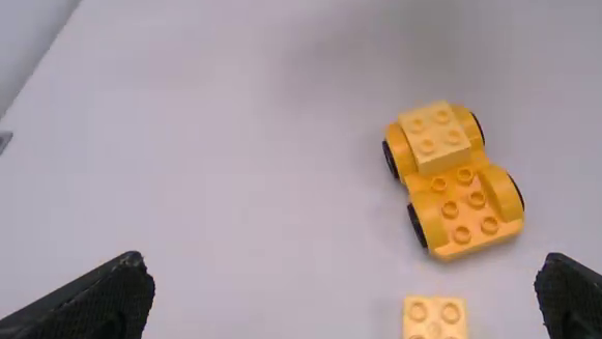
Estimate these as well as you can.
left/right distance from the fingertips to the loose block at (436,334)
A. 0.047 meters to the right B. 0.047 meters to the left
A. 0.047 meters to the right

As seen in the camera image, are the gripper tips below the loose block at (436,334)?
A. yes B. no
B. no

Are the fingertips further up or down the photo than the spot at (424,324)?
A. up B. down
A. up

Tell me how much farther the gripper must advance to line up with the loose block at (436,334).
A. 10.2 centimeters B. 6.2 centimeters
B. 6.2 centimeters

